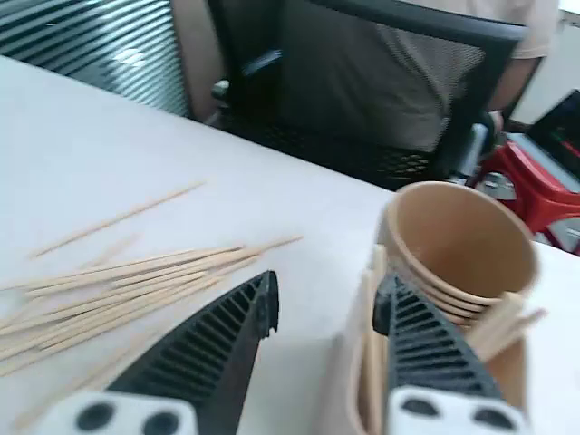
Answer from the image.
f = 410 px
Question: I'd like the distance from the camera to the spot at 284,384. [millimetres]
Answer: 337 millimetres

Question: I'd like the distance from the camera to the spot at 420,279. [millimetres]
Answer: 192 millimetres

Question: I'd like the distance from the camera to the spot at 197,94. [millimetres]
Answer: 1224 millimetres

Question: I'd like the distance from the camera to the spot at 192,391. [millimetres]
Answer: 85 millimetres

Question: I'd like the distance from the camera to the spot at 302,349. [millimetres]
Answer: 357 millimetres

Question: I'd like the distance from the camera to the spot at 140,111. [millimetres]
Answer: 545 millimetres

